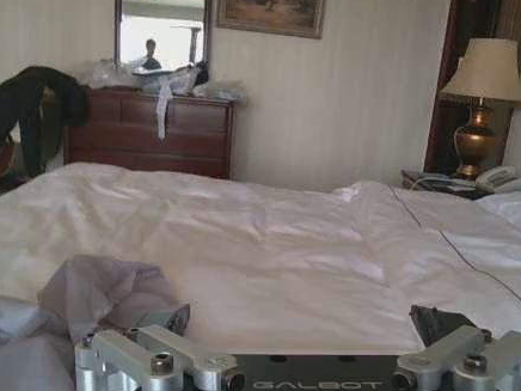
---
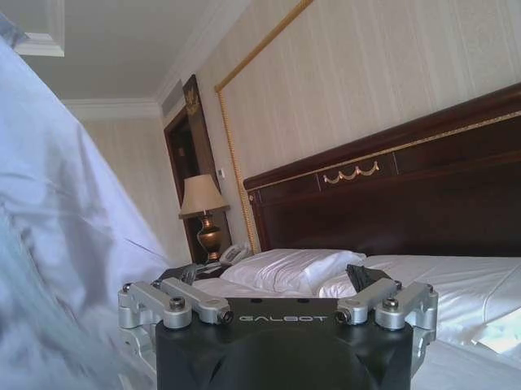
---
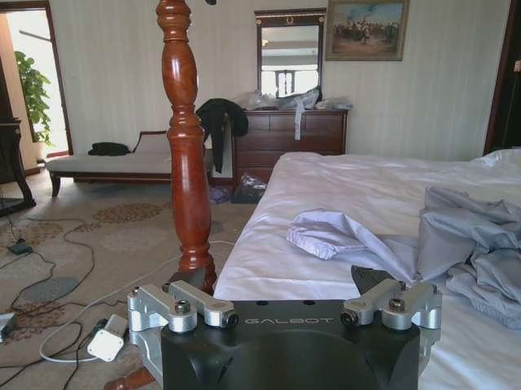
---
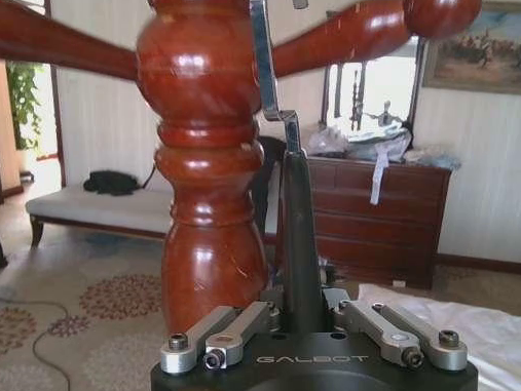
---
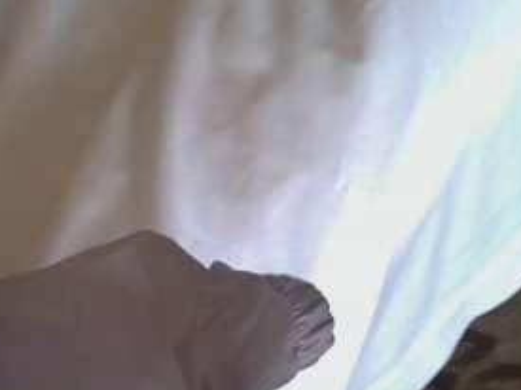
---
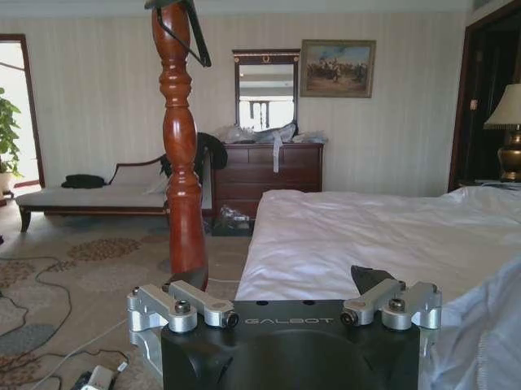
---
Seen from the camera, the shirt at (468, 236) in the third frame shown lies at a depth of 50 cm.
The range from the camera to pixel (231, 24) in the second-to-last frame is 34 cm.
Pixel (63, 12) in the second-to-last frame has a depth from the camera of 37 cm.
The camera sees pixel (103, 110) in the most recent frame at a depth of 378 cm.
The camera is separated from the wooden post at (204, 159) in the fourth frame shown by 26 cm.
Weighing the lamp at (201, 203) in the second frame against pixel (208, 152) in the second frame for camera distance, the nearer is the lamp at (201, 203) in the second frame.
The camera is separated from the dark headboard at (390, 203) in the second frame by 139 cm.
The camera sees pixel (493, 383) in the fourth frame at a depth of 104 cm.
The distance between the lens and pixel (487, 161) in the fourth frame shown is 306 cm.
